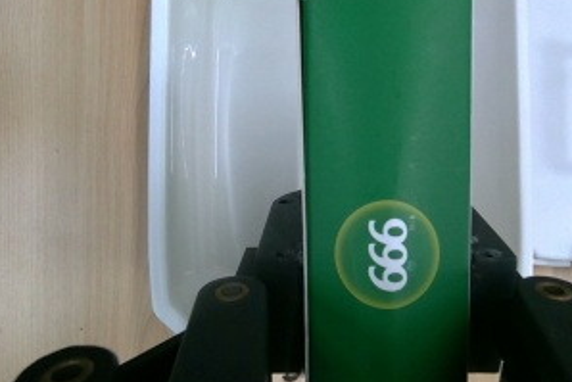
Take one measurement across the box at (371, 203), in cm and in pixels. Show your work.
Physical size ≈ 2.7 cm
Endpoints: (306, 203), (469, 203)
Size in the image = 469 − 306 = 163 px
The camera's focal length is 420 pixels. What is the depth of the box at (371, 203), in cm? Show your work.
Distance from the camera = focal length × physical size / size in the image = 420 × 2.7 / 163 = 7.0 cm
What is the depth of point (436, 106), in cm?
6.7
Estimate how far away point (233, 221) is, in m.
0.300
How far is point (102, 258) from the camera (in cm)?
28.6
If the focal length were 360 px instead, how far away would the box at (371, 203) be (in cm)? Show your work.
Distance from the camera = focal length × physical size / size in the image = 360 × 2.7 / 163 = 6.0 cm
